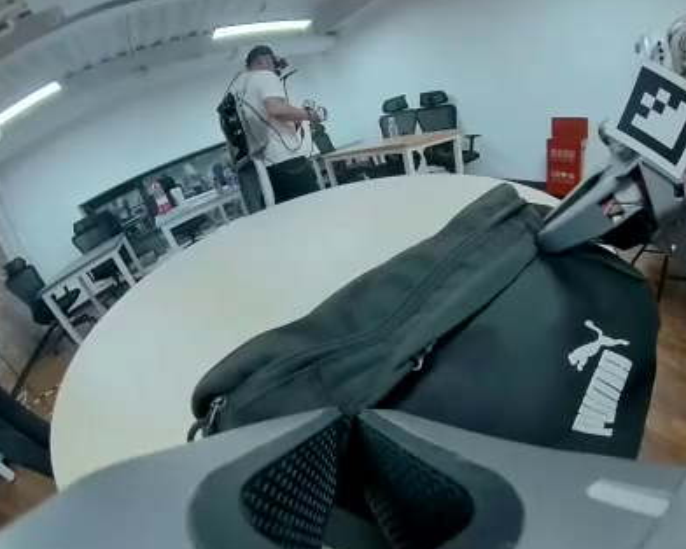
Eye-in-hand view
**Question:** What's the distance from my viewpoint to point column 179, row 416 in feet? Digits only.
**Answer:** 0.7

**Question:** distance camera point column 237, row 268
Give it in feet. Digits only.
**Answer:** 1.7

**Question:** Let me check the distance from point column 466, row 126 to point column 293, row 91. Give it in feet. Digits only.
**Answer:** 9.4

